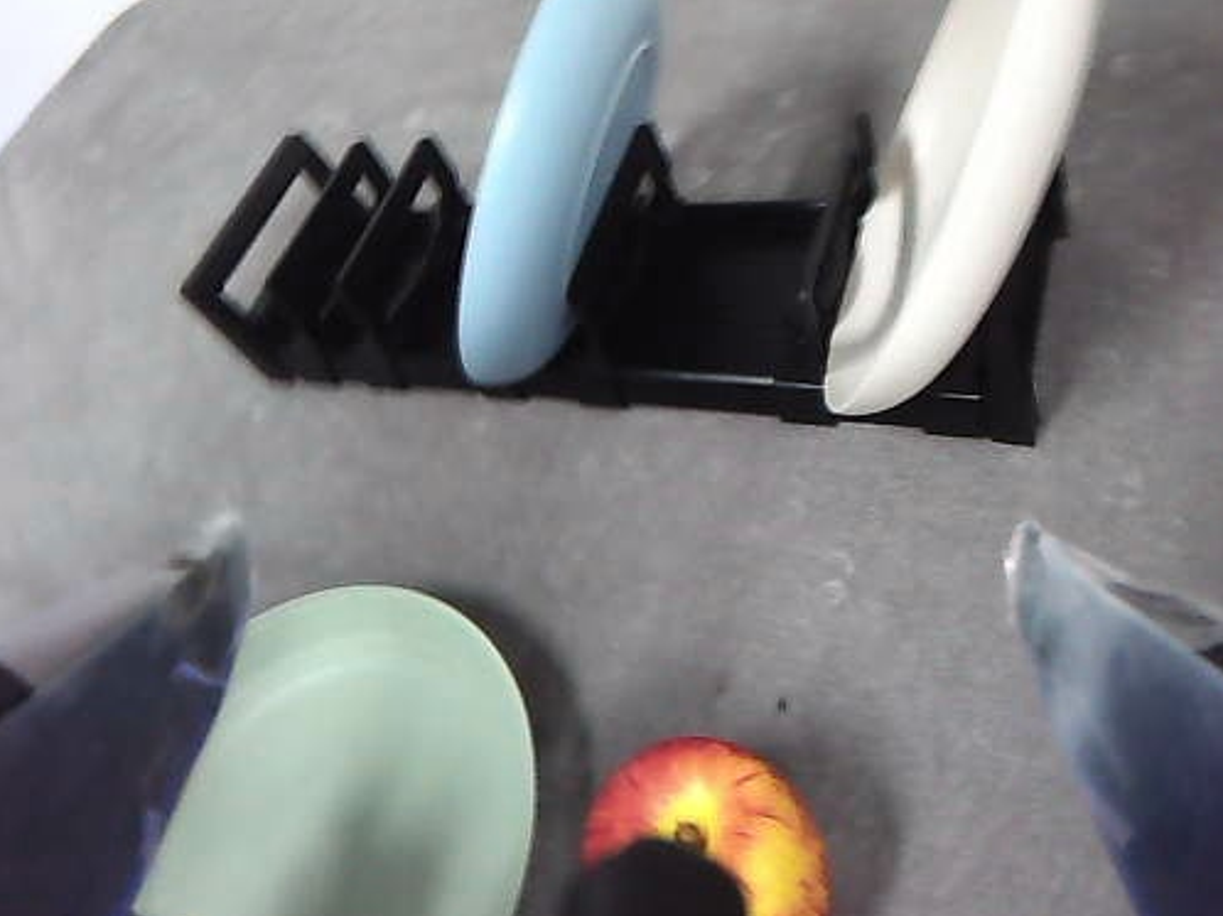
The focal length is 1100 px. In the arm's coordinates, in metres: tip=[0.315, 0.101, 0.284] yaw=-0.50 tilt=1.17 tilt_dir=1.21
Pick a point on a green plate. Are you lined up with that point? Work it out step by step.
Green plate: pixel (359, 791)
Spot straight below the gripper: below the image
Offset right in the image ~ -0.202 m
Offset up in the image ~ 0.104 m
Image right, in the arm's axes = (cos(yaw), sin(yaw)) = (cos(-0.50), sin(-0.50)) = (0.878, -0.479)
Image up, in the arm's axes = (-sin(yaw), cos(yaw)) = (0.479, 0.878)
Move = offset right * image right + offset up * image up = -0.202 * (0.878, -0.479) + 0.104 * (0.479, 0.878) = (-0.128, 0.188) m
Goal = tip + move = (0.315, 0.101) + (-0.128, 0.188) = (0.187, 0.289) m
Distance to move = sqrt((-0.128)**2 + 0.188**2) = 0.227 m
Lined up (within 0.02 m)? 0.227 >= 0.02, so no
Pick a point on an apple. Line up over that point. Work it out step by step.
Apple: pixel (703, 796)
Spot straight below the gripper: below the image
Offset right in the image ~ -0.046 m
Offset up in the image ~ 0.058 m
Image right, in the arm's axes = (cos(yaw), sin(yaw)) = (cos(-0.50), sin(-0.50)) = (0.878, -0.479)
Image up, in the arm's axes = (-sin(yaw), cos(yaw)) = (0.479, 0.878)
Move = offset right * image right + offset up * image up = -0.046 * (0.878, -0.479) + 0.058 * (0.479, 0.878) = (-0.013, 0.073) m
Goal = tip + move = (0.315, 0.101) + (-0.013, 0.073) = (0.302, 0.174) m
Distance to move = sqrt((-0.013)**2 + 0.073**2) = 0.074 m
Lined up to begin with (within 0.02 m)? 0.074 >= 0.02, so no
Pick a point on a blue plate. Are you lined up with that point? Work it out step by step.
Blue plate: pixel (583, 84)
Spot straight below the gripper: below the image
Offset right in the image ~ -0.049 m
Offset up in the image ~ 0.259 m
Image right, in the arm's axes = (cos(yaw), sin(yaw)) = (cos(-0.50), sin(-0.50)) = (0.878, -0.479)
Image up, in the arm's axes = (-sin(yaw), cos(yaw)) = (0.479, 0.878)
Move = offset right * image right + offset up * image up = -0.049 * (0.878, -0.479) + 0.259 * (0.479, 0.878) = (0.081, 0.251) m
Goal = tip + move = (0.315, 0.101) + (0.081, 0.251) = (0.396, 0.352) m
Distance to move = sqrt(0.081**2 + 0.251**2) = 0.264 m
Lined up (within 0.02 m)? 0.264 >= 0.02, so no
